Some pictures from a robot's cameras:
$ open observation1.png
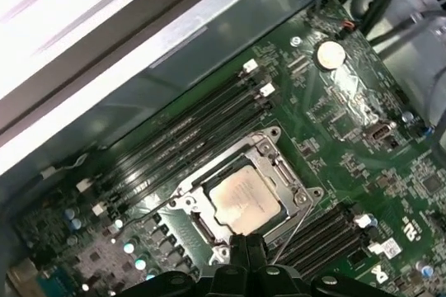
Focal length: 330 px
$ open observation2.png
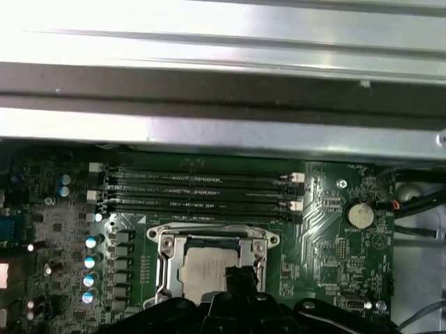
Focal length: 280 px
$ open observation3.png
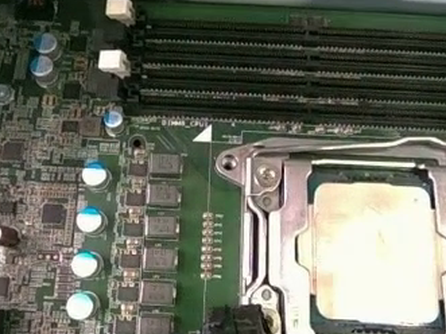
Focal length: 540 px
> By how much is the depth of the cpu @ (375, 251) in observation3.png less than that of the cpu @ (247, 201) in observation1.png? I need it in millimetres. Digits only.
70
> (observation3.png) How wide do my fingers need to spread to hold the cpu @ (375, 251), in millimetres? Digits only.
44
